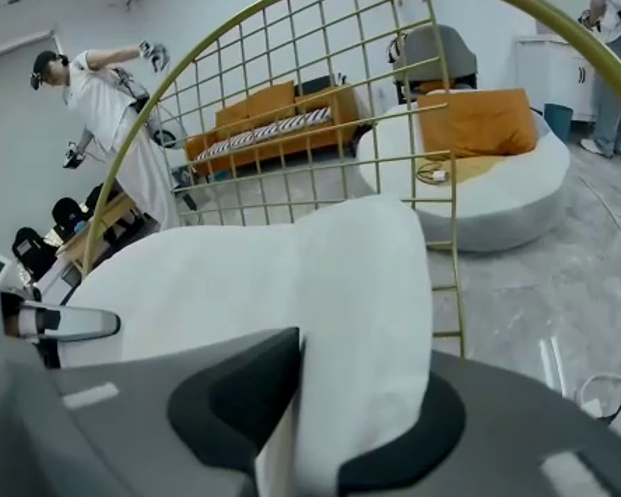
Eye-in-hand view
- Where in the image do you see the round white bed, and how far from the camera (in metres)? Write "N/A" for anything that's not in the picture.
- x=484, y=177, 0.58 m
